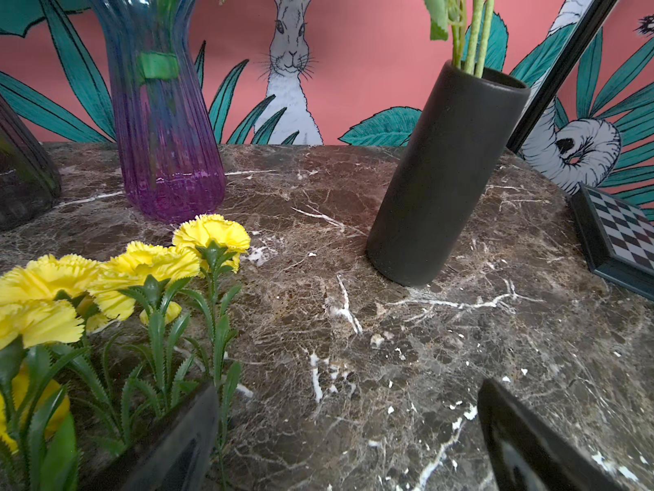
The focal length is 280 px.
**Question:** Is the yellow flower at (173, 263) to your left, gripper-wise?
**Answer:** yep

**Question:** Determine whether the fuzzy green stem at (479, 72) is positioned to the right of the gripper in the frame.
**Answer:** yep

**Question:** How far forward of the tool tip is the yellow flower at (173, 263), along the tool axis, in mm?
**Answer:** Measured along the approach axis, the fingertips are short of the yellow flower at (173, 263) by 134 millimeters.

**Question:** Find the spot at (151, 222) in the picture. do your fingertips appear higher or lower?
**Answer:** The fingertips are lower in the picture.

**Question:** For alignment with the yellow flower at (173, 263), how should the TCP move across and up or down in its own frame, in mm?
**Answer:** To line the gripper up with the yellow flower at (173, 263) in its own frame, it should move 143 millimeters left and 33 millimeters down.

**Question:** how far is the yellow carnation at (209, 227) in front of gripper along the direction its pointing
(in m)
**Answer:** Measured along the approach axis, the fingertips are short of the yellow carnation at (209, 227) by 0.172 meters.

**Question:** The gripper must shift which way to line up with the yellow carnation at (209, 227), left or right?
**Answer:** The yellow carnation at (209, 227) is positioned to the gripper's left.

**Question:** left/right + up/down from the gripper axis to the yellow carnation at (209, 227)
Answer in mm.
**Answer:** The alignment correction needed for the yellow carnation at (209, 227) in the gripper frame is 127 millimeters left and 20 millimeters down.

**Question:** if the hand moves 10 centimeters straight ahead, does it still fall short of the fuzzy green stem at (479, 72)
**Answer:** yep

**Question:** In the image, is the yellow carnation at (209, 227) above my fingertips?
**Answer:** Yep.

